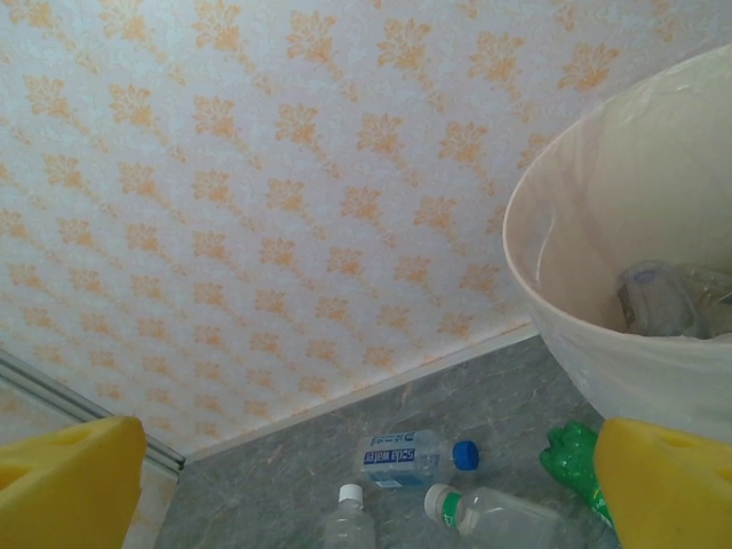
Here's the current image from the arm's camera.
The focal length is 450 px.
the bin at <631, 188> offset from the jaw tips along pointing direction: 12.4 inches
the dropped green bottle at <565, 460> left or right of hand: right
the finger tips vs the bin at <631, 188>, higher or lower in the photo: lower
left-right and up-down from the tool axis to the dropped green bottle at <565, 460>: right 7.5 inches, down 11.1 inches
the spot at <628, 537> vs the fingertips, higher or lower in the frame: lower
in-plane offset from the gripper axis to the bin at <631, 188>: right 9.1 inches, down 1.3 inches
